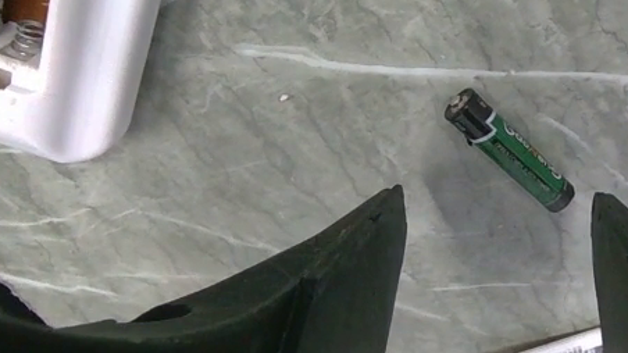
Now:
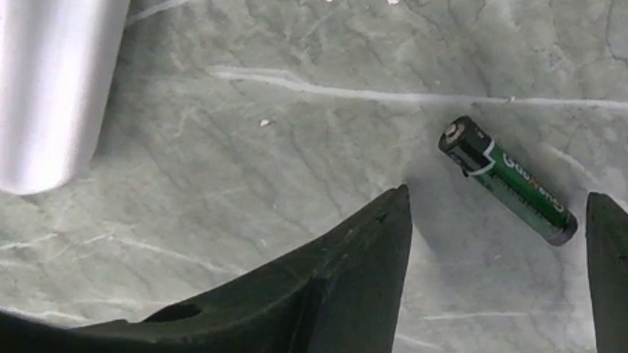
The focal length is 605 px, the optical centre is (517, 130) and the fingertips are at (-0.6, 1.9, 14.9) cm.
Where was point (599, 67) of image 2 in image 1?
[590, 40]
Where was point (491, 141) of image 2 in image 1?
[492, 111]
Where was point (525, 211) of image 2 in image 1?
[526, 178]
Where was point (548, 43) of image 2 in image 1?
[543, 19]
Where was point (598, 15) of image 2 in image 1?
out of view
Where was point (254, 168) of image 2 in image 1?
[274, 142]
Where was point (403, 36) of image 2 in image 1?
[411, 14]
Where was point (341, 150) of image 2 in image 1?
[354, 123]
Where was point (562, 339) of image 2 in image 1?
[562, 310]
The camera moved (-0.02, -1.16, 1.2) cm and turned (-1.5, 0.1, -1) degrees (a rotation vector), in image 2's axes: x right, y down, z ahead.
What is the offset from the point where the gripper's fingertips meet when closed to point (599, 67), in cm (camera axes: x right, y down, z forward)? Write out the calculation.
Same point in image 1: (590, 40)
Lens distortion: small
Corrected for the turn = (590, 40) rotated by (1.5, -0.1, 1) degrees = (591, 25)
Shift in y = 25 - 67 = -42 px
Pixels from centre = 25 - 130 = -105 px
Depth = (focal length * move down - pixels from centre * move ahead) / shift = (605 * (-1.16) - (-105) * 1.2) / (-42) = (-701.8 - (-126)) / (-42) = -575.8 / (-42) = 13.7 cm
Right of the camera = (x - centre x) * depth / focal length = (599 - 517) * 13.7 / 605 = 1.9 cm
Down from the camera = (y - centre y) * depth / focal length = (67 - 130) * 13.7 / 605 = -1.4 cm
From the fingertips = (right, down, depth) - fingertips = (1.9, -1.4, 13.7) - (-0.6, 1.9, 14.9) = (2.5, -3.3, -1.2) cm
Would the fingertips close on that exact spot? no
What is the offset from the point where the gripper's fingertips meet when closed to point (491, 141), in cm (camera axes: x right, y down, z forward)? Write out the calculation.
Same point in image 1: (492, 111)
Lens distortion: small
Corrected for the turn = (492, 111) rotated by (1.5, -0.1, 1) degrees = (491, 95)
Shift in y = 95 - 141 = -46 px
Pixels from centre = 95 - 130 = -35 px
Depth = (focal length * move down - pixels from centre * move ahead) / shift = (605 * (-1.16) - (-35) * 1.2) / (-46) = (-701.8 - (-42)) / (-46) = -659.8 / (-46) = 14.3 cm
Right of the camera = (x - centre x) * depth / focal length = (491 - 517) * 14.3 / 605 = -0.6 cm
Down from the camera = (y - centre y) * depth / focal length = (141 - 130) * 14.3 / 605 = 0.3 cm
From the fingertips = (right, down, depth) - fingertips = (-0.6, 0.3, 14.3) - (-0.6, 1.9, 14.9) = (0.0, -1.6, -0.6) cm
Would the fingertips close on that exact spot? maybe
